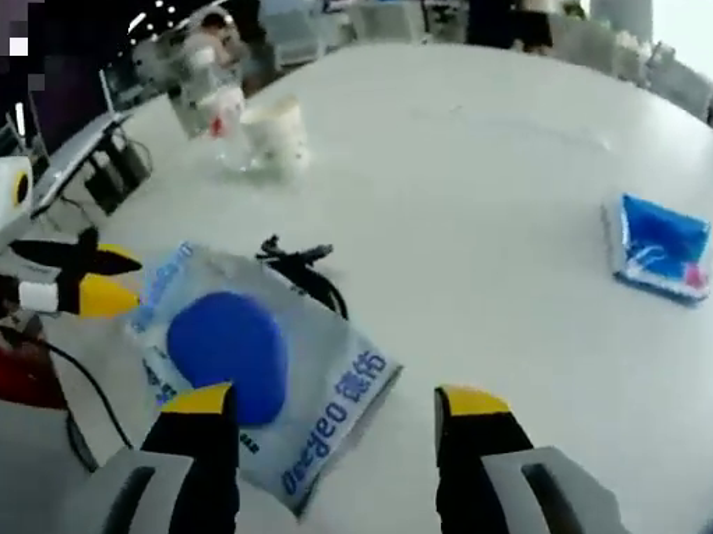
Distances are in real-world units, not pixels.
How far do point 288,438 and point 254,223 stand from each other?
21.3cm

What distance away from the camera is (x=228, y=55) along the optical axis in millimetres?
1852

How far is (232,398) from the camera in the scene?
0.312 ft

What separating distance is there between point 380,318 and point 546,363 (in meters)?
0.116

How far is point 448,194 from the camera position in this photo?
0.260 metres

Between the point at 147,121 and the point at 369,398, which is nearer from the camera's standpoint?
the point at 369,398

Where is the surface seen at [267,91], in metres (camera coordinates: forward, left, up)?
(0.626, 0.218, 0.443)

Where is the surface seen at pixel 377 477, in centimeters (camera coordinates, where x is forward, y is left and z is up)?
(13.2, -1.4, -11.5)

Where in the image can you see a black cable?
(295, 267)

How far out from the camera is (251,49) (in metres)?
2.120

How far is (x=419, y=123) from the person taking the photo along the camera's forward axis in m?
0.359

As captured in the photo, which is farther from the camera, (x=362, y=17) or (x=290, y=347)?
(x=362, y=17)

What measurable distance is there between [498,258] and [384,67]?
59.2 cm

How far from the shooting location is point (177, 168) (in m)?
0.436

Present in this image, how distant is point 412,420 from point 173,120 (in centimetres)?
207.2

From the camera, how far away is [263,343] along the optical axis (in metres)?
0.165

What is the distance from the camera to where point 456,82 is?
0.453 m

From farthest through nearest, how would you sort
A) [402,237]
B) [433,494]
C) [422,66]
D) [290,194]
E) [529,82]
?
1. [422,66]
2. [529,82]
3. [290,194]
4. [402,237]
5. [433,494]
